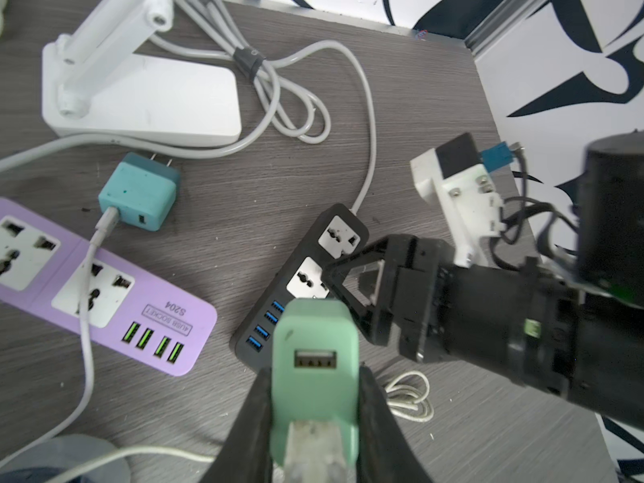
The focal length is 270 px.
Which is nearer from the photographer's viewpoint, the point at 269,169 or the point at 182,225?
the point at 182,225

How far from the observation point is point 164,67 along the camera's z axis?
22.2cm

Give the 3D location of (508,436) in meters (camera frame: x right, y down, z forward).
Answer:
(0.225, 0.222, 0.347)

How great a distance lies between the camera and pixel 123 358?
19.5cm

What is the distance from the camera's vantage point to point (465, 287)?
15.6 centimetres

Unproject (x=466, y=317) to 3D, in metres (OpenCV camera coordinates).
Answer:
(0.077, 0.038, 0.151)

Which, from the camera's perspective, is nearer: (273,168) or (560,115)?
(273,168)

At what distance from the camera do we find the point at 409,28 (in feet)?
1.479

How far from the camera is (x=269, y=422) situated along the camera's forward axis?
0.078 m

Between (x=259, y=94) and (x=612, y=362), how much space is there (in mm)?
309

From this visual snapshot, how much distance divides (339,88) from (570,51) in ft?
1.277

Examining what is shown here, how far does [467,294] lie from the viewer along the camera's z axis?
0.503 feet

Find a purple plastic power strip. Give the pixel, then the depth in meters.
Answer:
(71,284), 0.164 meters

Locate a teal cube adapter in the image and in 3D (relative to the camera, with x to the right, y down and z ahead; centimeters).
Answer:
[137,196], at (-13.3, -3.1, 18.7)

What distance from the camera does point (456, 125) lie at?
0.434 meters

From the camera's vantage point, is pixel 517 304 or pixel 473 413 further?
pixel 473 413

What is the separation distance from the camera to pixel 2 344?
168 millimetres

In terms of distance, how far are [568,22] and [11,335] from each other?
0.745 meters

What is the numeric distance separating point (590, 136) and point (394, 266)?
1.579ft

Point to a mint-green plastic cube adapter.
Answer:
(313, 330)
